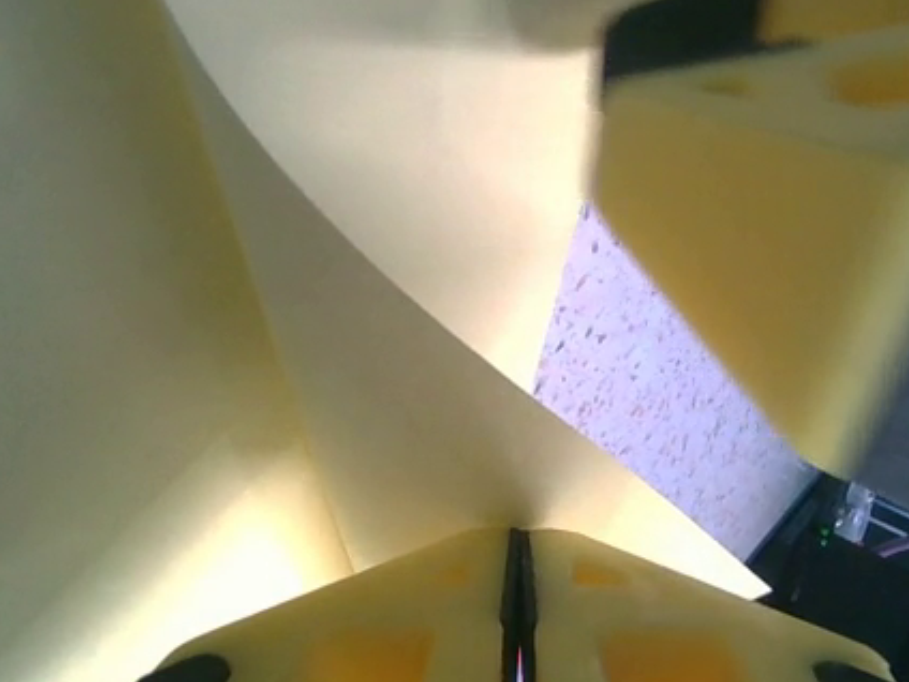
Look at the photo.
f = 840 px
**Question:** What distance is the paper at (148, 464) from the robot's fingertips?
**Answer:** 1.6 inches

